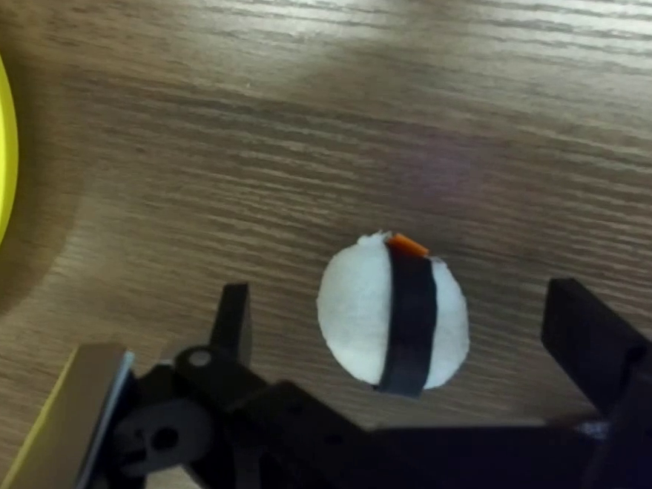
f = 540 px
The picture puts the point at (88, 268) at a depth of twenty centimetres.
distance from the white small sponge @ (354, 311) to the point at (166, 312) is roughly eight centimetres
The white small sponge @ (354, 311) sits fifteen centimetres from the camera.
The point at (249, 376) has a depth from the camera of eleven centimetres.
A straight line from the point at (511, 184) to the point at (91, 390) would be thirteen centimetres long.
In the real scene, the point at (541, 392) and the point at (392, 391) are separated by six centimetres, point to point.
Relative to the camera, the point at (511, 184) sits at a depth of seventeen centimetres.
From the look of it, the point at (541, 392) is eighteen centimetres from the camera.
